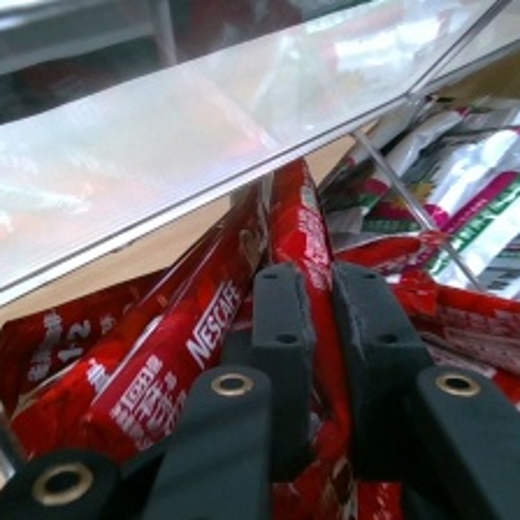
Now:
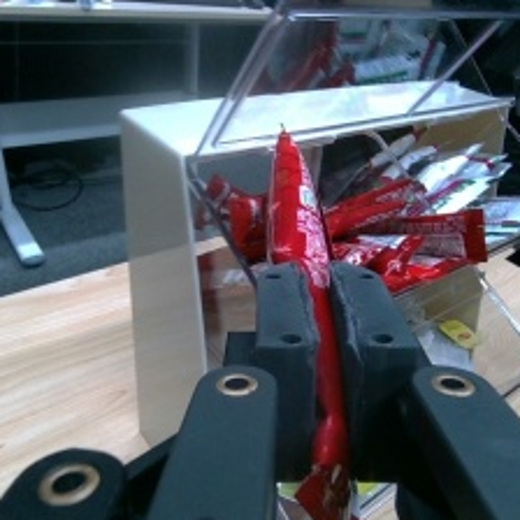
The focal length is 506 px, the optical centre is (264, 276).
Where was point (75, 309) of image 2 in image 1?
hidden
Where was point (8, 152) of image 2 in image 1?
out of view
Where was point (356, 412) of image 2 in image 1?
on the gripper
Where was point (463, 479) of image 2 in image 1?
on the gripper
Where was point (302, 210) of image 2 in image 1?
moved
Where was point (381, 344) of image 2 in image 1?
on the gripper
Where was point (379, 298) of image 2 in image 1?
on the gripper
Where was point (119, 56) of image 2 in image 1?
out of view
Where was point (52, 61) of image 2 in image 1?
out of view
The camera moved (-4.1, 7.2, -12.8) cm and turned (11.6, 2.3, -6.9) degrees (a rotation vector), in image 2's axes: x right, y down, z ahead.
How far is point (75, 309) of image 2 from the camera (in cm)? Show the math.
Match in image 1: hidden, so can't triangulate
Estimated depth: about 50.1 cm
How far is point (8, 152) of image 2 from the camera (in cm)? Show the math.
Match in image 1: out of view, so can't triangulate
Estimated depth: about 219.0 cm
